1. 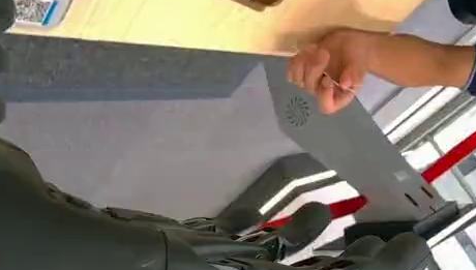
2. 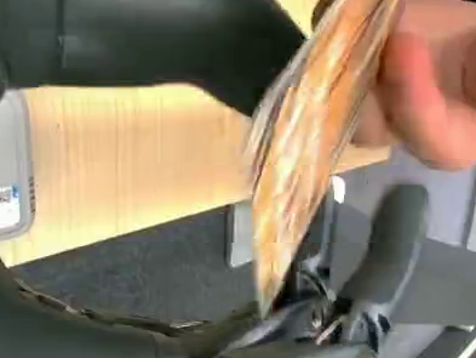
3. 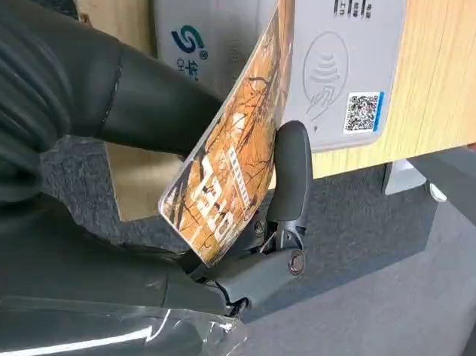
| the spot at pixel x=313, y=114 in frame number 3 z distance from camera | 0.5 ft |
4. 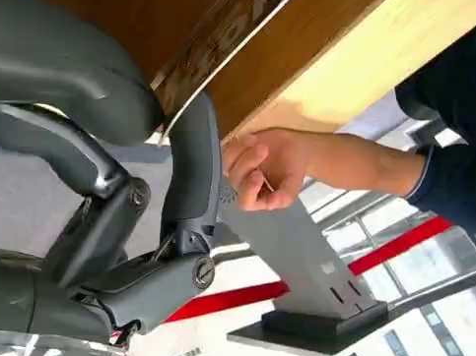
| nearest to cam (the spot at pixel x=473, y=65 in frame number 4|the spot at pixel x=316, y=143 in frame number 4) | the spot at pixel x=316, y=143 in frame number 4 |
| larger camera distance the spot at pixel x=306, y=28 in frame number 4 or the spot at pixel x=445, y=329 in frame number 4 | the spot at pixel x=445, y=329 in frame number 4 |
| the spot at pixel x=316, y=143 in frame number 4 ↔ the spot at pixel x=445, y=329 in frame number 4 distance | 11.5 ft |
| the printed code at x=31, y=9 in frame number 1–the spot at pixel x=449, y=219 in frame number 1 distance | 3.8 ft |
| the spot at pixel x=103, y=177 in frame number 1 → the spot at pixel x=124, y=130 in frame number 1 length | 1.4 ft |
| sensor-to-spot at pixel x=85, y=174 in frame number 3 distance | 3.0 ft |
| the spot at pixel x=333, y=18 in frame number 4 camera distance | 0.4 ft |
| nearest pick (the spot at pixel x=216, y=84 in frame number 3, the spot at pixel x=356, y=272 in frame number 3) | the spot at pixel x=216, y=84 in frame number 3 |
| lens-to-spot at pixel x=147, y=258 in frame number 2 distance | 4.6 ft |
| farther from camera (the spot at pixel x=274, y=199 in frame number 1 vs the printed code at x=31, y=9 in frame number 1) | the spot at pixel x=274, y=199 in frame number 1 |
